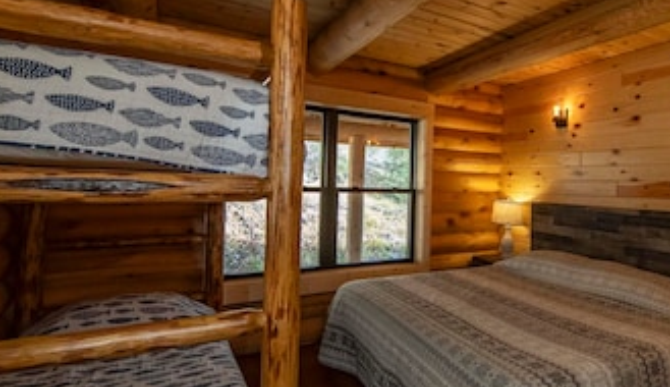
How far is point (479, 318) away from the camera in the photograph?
2.14m

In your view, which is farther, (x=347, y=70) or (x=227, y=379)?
(x=347, y=70)

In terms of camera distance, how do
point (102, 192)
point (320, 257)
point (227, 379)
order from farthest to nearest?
point (320, 257) → point (227, 379) → point (102, 192)

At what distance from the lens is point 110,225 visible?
3370 millimetres

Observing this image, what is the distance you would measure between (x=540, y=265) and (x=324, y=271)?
5.95ft

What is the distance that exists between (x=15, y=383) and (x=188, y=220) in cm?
164

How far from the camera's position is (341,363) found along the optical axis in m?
3.06

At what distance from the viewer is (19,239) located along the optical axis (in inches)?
121

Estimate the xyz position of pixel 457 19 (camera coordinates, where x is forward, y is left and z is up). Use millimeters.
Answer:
(3074, -885, 1192)

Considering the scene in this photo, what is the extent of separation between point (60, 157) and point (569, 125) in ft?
12.1

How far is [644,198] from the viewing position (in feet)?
9.41

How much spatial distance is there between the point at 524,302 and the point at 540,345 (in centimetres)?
71

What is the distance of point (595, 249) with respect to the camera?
3.15 metres

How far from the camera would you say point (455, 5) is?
113 inches

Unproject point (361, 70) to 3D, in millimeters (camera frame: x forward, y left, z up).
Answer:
(4050, -303, 1053)

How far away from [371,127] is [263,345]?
10.9 ft

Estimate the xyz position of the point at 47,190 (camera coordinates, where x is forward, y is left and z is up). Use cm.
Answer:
(101, 52, -1)

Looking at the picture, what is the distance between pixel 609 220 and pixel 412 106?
2.03 metres

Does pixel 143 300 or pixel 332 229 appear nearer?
pixel 143 300

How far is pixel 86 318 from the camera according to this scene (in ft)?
8.01

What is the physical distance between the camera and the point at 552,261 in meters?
2.94

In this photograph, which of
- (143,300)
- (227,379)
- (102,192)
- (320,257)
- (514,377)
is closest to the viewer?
(102,192)
